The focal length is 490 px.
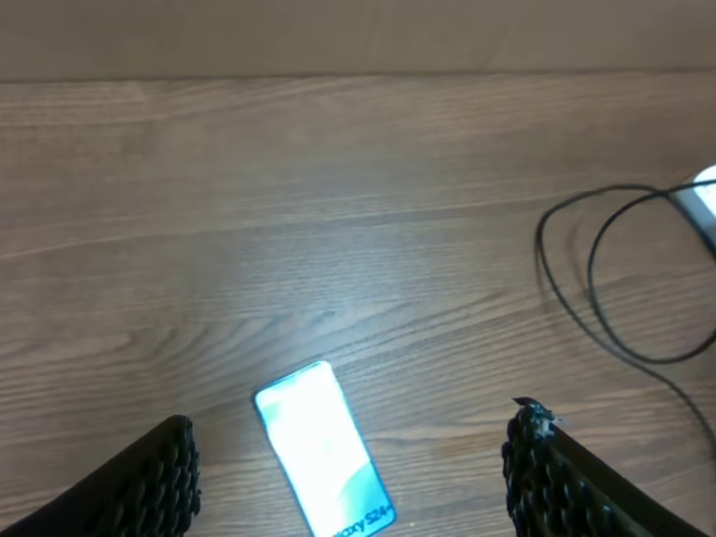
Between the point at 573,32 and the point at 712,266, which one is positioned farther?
the point at 712,266

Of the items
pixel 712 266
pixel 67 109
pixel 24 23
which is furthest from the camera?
pixel 712 266

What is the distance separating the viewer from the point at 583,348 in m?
0.521

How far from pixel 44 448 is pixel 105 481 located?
0.423m

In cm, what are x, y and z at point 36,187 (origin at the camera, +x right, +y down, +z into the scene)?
(-30.2, -7.6, 43.9)

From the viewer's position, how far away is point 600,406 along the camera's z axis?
0.511 metres

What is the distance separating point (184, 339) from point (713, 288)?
23.12 inches

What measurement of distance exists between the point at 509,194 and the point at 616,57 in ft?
0.747

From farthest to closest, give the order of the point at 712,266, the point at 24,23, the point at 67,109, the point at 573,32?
the point at 712,266 > the point at 573,32 > the point at 67,109 > the point at 24,23

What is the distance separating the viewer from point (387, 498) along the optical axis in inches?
17.23

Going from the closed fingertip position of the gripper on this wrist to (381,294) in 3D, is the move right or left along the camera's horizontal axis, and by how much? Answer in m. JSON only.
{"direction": "right", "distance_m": 0.028}

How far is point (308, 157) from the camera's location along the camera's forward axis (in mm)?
503

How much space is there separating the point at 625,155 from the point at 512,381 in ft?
1.021

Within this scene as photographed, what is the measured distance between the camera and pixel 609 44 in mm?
561

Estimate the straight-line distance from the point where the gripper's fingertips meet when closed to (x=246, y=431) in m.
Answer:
0.368

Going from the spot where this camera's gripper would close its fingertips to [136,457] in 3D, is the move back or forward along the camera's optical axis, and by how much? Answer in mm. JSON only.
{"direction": "back", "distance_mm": 26}

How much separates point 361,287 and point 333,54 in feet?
0.795

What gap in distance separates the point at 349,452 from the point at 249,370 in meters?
0.118

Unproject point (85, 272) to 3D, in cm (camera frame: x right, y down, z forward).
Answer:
(-25.0, 0.3, 43.2)

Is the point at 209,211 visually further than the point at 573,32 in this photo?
No

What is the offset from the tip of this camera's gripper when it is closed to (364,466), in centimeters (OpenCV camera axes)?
(1.1, 14.6, 34.4)

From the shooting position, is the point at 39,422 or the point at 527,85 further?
the point at 527,85

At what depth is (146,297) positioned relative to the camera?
43.9 centimetres

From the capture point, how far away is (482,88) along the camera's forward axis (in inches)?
22.31

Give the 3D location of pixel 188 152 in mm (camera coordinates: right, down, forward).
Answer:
(-169, -115, 477)

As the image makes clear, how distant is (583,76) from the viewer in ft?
1.971

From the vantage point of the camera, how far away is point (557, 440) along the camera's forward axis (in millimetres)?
84
